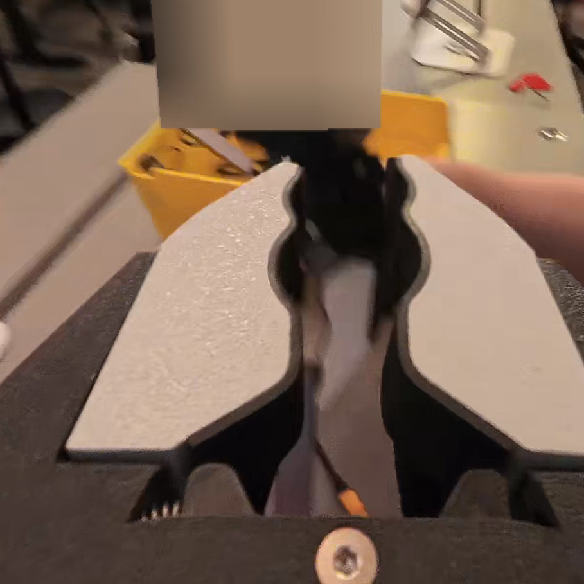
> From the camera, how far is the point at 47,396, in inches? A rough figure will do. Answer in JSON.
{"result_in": 3}
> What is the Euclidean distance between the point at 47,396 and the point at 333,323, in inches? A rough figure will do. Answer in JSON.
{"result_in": 8}
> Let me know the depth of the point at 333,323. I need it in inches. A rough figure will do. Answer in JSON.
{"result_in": 11}
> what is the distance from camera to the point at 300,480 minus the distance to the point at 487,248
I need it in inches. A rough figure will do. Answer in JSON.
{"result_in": 12}
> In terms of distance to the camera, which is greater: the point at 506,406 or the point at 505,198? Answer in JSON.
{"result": "point at 505,198"}
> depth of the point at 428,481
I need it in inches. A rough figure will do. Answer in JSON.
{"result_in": 15}
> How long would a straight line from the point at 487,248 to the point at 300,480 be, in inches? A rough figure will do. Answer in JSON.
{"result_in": 13}
